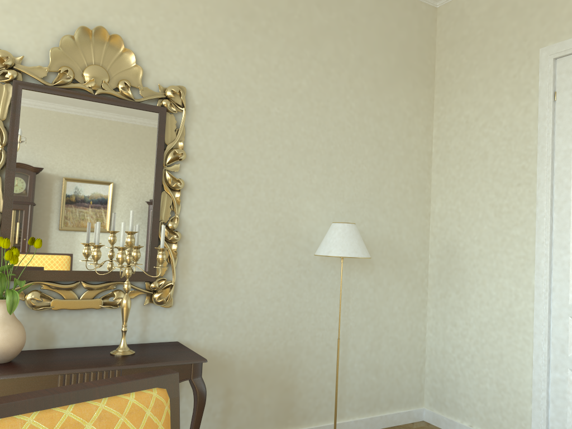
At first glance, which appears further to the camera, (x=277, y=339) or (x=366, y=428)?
(x=366, y=428)

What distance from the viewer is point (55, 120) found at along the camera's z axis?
8.81 ft

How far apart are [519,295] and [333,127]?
1.77 meters

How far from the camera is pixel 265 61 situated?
3412 millimetres

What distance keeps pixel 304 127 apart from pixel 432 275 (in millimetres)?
1664

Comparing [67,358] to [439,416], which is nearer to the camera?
[67,358]

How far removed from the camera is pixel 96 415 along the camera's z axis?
3.20ft

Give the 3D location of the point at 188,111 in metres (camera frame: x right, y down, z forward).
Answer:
(-0.61, -0.65, 3.12)

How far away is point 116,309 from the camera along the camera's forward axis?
2.87 metres

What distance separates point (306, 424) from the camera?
3512 millimetres

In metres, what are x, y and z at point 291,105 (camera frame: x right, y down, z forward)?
(0.04, -0.77, 3.51)

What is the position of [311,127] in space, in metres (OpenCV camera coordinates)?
(0.18, -0.63, 3.59)

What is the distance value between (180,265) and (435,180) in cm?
228

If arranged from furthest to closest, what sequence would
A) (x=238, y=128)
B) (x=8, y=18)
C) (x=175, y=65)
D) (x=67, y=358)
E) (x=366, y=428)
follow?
(x=366, y=428), (x=238, y=128), (x=175, y=65), (x=8, y=18), (x=67, y=358)

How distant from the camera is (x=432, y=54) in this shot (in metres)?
4.24

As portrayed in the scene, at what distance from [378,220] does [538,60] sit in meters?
1.59

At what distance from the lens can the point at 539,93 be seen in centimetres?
339

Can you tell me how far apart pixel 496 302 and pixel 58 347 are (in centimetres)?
290

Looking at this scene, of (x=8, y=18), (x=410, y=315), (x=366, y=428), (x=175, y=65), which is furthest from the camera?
(x=410, y=315)

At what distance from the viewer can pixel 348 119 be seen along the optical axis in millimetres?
3768

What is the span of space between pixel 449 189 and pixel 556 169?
890 mm

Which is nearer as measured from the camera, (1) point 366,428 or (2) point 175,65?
(2) point 175,65

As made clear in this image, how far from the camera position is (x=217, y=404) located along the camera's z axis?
3176 millimetres
